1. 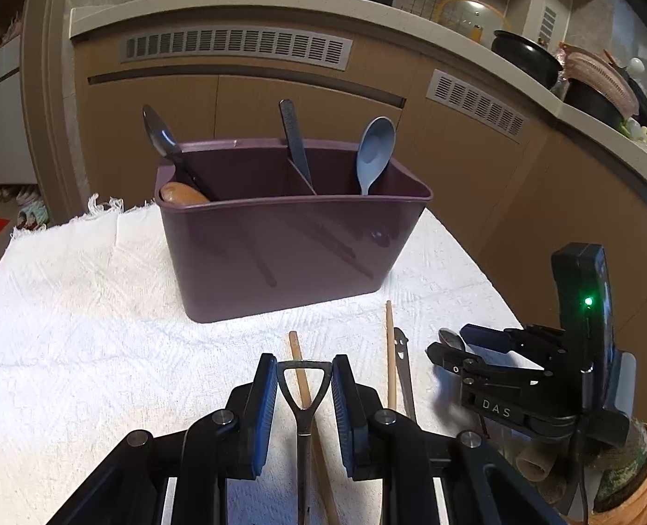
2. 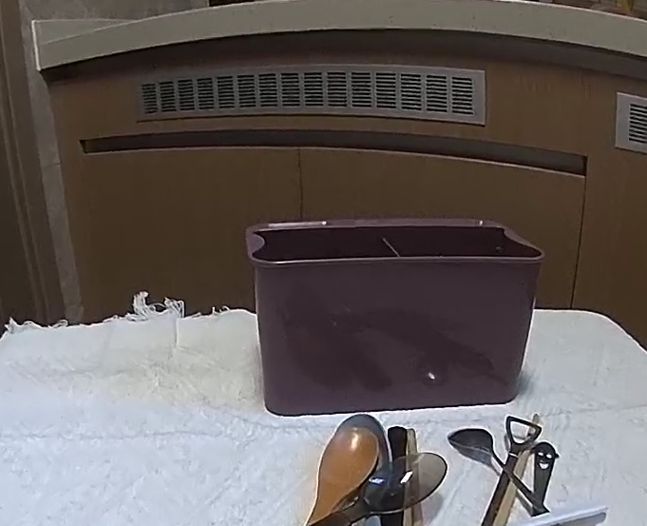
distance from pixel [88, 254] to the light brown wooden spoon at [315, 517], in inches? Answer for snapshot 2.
39.6

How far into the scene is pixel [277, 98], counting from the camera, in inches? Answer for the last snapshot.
36.1

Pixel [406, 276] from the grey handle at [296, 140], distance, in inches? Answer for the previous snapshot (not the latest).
6.9

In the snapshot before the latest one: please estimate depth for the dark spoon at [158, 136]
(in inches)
5.7

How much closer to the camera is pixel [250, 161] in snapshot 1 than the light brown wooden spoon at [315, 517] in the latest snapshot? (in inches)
2.6

